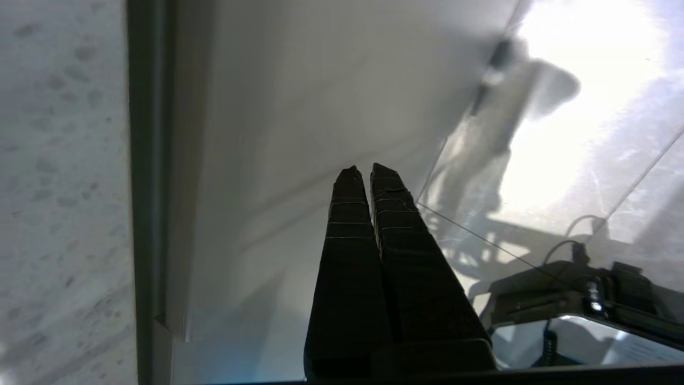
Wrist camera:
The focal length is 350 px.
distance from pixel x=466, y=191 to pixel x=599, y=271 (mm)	329
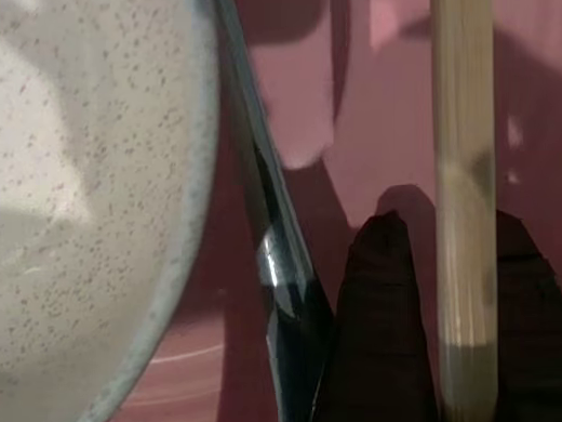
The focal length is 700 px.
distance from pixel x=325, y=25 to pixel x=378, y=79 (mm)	13
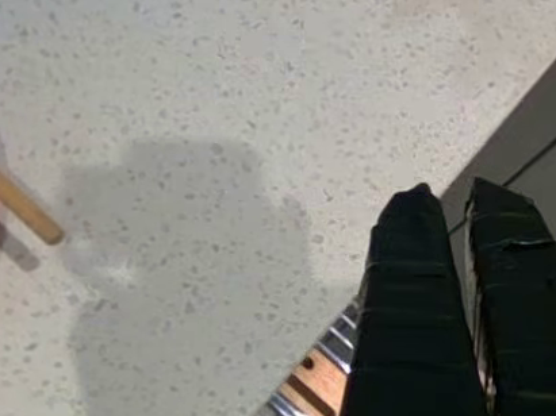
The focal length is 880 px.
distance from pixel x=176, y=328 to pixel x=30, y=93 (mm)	106
